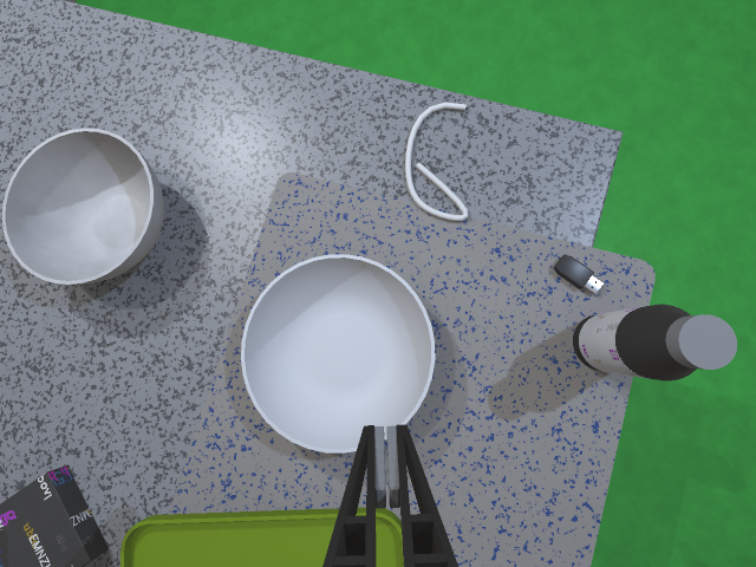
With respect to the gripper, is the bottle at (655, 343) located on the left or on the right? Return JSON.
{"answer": "right"}
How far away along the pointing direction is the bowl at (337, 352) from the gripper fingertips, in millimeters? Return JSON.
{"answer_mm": 247}
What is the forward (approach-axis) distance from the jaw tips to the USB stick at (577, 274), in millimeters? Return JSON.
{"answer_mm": 263}
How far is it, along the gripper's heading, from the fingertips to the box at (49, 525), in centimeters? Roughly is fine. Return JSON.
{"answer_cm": 17}
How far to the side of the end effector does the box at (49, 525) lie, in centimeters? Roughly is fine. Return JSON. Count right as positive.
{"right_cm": -29}
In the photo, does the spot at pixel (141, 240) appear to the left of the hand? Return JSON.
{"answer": true}
